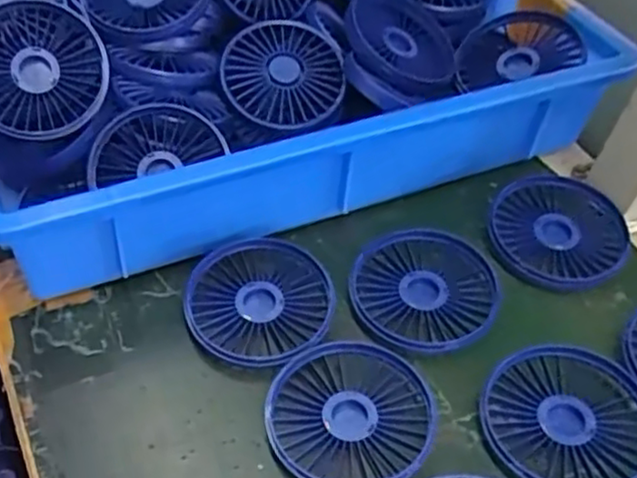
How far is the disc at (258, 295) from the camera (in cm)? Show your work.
Edge pixels: (182, 302), (335, 302)
Physical size ≈ 9.2 cm
Size in the image = 335 − 182 = 153 px
Focal length ≈ 700 px
Distance from the camera = focal length × physical size / size in the image = 700 × 9.2 / 153 = 42.1 cm
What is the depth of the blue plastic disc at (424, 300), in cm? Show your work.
Edge pixels: (348, 291), (500, 291)
Physical size ≈ 9.2 cm
Size in the image = 500 − 348 = 152 px
Distance from the camera = focal length × physical size / size in the image = 700 × 9.2 / 152 = 42.4 cm
